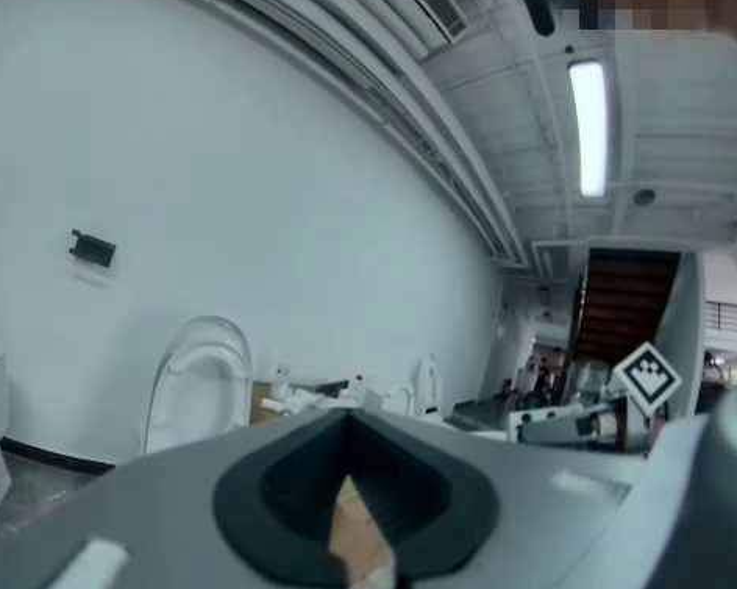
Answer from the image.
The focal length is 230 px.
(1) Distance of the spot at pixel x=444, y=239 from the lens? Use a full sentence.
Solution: Seen from the camera, the spot at pixel x=444, y=239 lies at a depth of 240.4 cm.
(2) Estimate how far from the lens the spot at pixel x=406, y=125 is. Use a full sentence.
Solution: Relative to the camera, the spot at pixel x=406, y=125 sits at a depth of 171.9 cm.
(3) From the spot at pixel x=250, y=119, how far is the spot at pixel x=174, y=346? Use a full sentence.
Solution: A straight line from the spot at pixel x=250, y=119 to the spot at pixel x=174, y=346 would be 118.6 cm long.
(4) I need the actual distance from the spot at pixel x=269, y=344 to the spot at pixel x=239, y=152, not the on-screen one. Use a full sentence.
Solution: The estimated distance from the spot at pixel x=239, y=152 to the spot at pixel x=269, y=344 is 102.5 cm.
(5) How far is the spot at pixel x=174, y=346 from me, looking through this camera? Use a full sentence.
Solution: The spot at pixel x=174, y=346 sits 63.0 cm from the camera.
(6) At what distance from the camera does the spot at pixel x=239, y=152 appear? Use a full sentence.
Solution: The camera is separated from the spot at pixel x=239, y=152 by 98.7 cm.
